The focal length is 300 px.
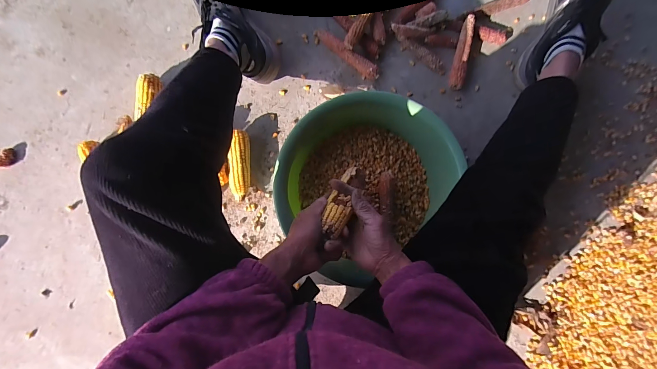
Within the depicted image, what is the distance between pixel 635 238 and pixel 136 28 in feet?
3.97

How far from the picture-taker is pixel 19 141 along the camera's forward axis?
25.97 inches

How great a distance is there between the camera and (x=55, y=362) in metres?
0.61

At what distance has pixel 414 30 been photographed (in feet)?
2.12

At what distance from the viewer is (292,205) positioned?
0.56 m

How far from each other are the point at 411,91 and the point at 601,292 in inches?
23.28

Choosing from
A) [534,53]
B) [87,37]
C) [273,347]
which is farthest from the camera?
[87,37]

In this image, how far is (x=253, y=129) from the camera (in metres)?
0.67

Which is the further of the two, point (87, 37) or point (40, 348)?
point (87, 37)

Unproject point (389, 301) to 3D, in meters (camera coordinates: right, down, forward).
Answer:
(0.079, 0.150, 0.380)

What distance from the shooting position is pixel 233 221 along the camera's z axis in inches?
25.50

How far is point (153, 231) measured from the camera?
298 millimetres

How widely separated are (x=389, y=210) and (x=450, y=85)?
13.01 inches

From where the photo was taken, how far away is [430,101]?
2.206 feet

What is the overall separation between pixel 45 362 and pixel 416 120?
0.90m

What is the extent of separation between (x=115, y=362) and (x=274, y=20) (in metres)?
0.69

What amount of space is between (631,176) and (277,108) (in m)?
0.80

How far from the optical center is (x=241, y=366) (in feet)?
0.67

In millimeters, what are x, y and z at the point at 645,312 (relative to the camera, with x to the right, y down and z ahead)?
(661, 267, 617)

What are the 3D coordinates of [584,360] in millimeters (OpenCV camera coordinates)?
(535, 368, 619)

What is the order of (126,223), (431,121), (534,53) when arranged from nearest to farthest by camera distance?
1. (126,223)
2. (431,121)
3. (534,53)

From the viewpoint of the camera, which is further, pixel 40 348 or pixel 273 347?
pixel 40 348
